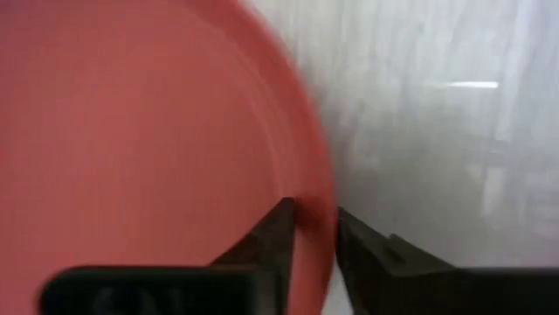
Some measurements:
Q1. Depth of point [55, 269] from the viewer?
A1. approx. 5.6 inches

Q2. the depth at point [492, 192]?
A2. approx. 3.1 inches

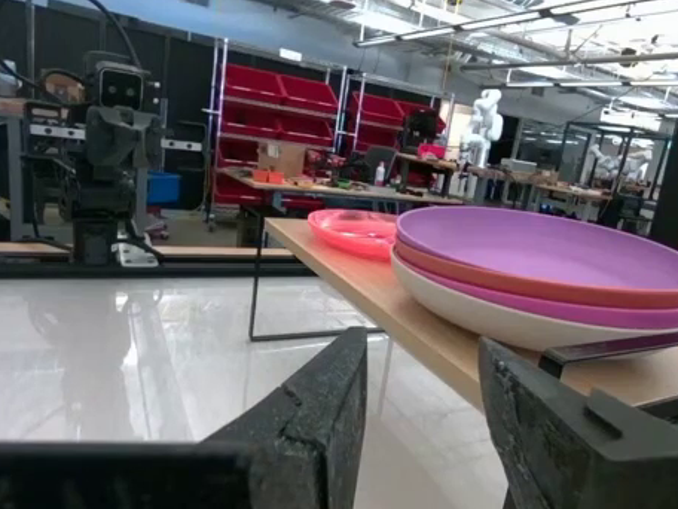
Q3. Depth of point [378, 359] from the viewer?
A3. approx. 21.7 inches

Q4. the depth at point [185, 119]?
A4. approx. 156.7 inches

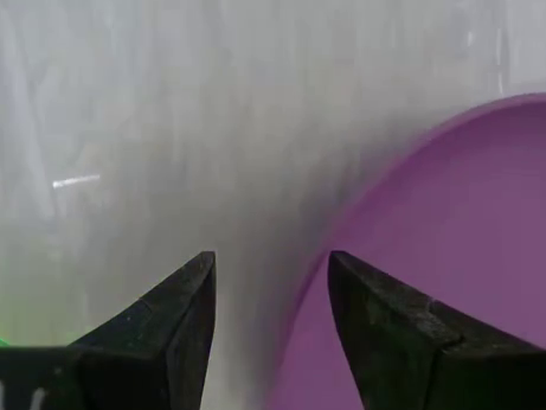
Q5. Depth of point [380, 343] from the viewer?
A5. approx. 3.0 inches

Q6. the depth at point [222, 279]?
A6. approx. 4.4 inches

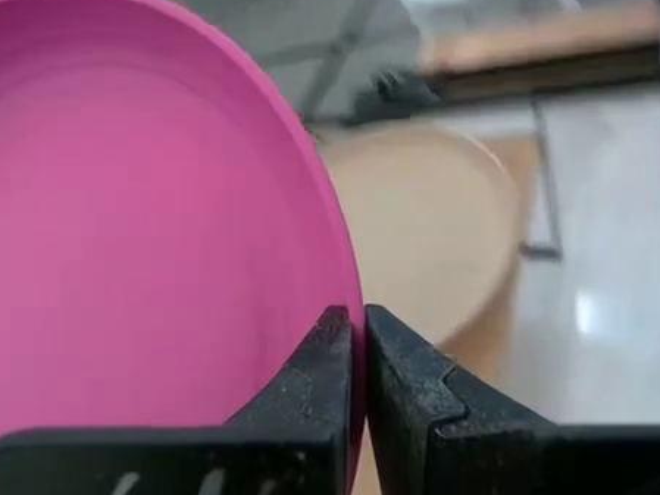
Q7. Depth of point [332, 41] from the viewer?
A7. approx. 93.3 inches

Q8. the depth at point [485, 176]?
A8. approx. 10.4 inches

